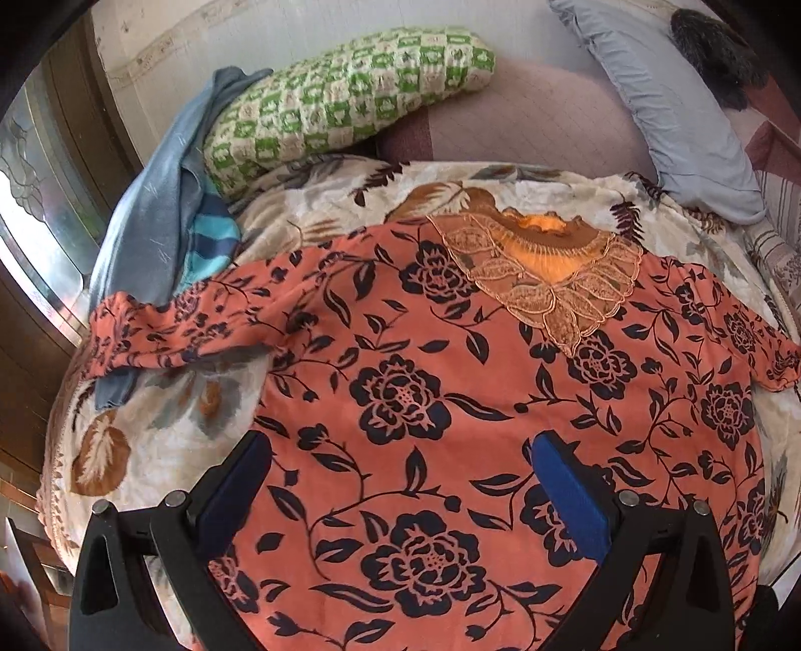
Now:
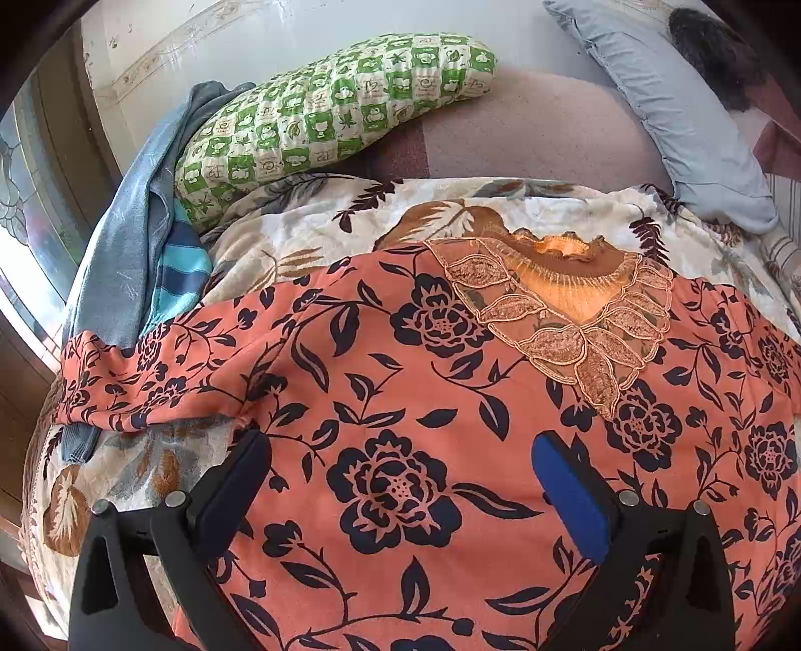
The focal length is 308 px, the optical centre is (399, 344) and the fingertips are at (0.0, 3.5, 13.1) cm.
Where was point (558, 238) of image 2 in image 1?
[540, 216]
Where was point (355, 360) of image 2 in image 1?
[371, 304]
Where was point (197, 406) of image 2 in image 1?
[248, 336]
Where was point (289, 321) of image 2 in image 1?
[320, 274]
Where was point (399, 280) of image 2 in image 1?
[406, 244]
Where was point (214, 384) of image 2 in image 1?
[261, 319]
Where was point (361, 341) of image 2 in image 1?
[376, 289]
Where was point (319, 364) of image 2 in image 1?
[343, 306]
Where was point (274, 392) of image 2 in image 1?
[307, 327]
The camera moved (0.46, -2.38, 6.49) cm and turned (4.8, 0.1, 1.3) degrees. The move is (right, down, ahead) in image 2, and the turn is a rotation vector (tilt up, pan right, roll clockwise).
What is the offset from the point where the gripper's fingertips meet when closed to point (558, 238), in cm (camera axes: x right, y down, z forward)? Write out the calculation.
In image 1: (540, 216)
Lens distortion: noticeable, but triangulation still works here
Corrected for the turn = (540, 216) rotated by (-4.8, -0.1, -1.3) degrees = (532, 242)
Parallax in x = 532 − 558 = -26 px
Pixels from centre = 532 − 399 = 133 px
Depth = (focal length × move right − pixels from centre × move ahead) / parallax = (308 × 0.46 − 133 × 6.49) / (-26) = (141.68 − 863.17) / (-26) = -721.49 / (-26) = 27.7 cm
Right of the camera ≈ 16.7 cm
Down from the camera ≈ -11.0 cm
From the fingertips = (right, down, depth) − fingertips = (16.7, -11.0, 27.7) − (0.0, 3.5, 13.1) = (16.7, -14.5, 14.6) cm
Is that point where the fingertips would close? no
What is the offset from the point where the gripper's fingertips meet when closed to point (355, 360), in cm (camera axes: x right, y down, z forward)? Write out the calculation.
In image 1: (371, 304)
Lens distortion: small
Corrected for the turn = (371, 304) rotated by (-4.8, -0.1, -1.3) degrees = (370, 331)
Parallax in y = 331 − 360 = -29 px
Pixels from centre = 331 − 344 = -13 px
Depth = (focal length × move down − pixels from centre × move ahead) / parallax = (308 × (-2.38) − (-13) × 6.49) / (-29) = (-733.04 − (-84.37)) / (-29) = -648.67 / (-29) = 22.4 cm
Right of the camera = (x − centre x) × depth / focal length = (355 − 399) × 22.4 / 308 = -3.2 cm
Down from the camera = (y − centre y) × depth / focal length = (360 − 344) × 22.4 / 308 = 1.2 cm
From the fingertips = (right, down, depth) − fingertips = (-3.2, 1.2, 22.4) − (0.0, 3.5, 13.1) = (-3.2, -2.3, 9.3) cm
Is that point where the fingertips would close? no
